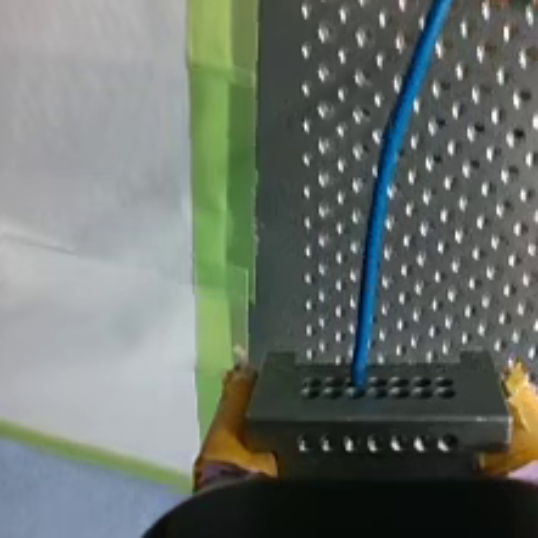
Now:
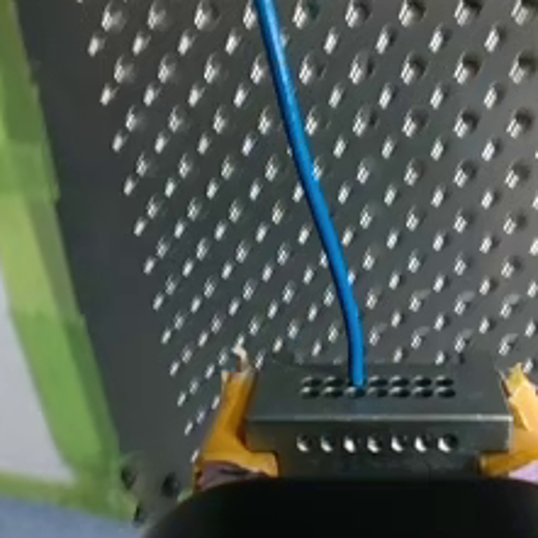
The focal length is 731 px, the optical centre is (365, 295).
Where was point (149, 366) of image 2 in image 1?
hidden
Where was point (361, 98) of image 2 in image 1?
[492, 285]
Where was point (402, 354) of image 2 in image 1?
hidden
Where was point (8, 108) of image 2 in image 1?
[234, 241]
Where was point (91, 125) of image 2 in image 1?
[293, 263]
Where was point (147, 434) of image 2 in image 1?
hidden
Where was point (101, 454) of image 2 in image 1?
hidden
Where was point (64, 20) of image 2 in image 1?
[292, 200]
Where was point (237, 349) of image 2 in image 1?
hidden
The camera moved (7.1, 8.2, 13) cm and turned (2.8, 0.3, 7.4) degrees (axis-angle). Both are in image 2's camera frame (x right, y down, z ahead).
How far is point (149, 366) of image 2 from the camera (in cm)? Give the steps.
Match in image 1: hidden, so can't triangulate
Depth by eye ~ 38.8 cm
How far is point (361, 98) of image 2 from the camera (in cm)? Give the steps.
Match in image 1: (492, 285)
Lens distortion: small
With the camera's turn undone = (492, 285) rotated by (-2.8, -0.3, -7.4) degrees = (488, 305)
Disparity in y = 305 - 98 = 207 px
Pixels from centre = 305 - 295 = 10 px
Depth = (focal length * move down - pixels from centre * move ahead) / disparity = (731 * 8.2 - 10 * 13) / 207 = (5994.2 - 130) / 207 = 5864.2 / 207 = 28.3 cm
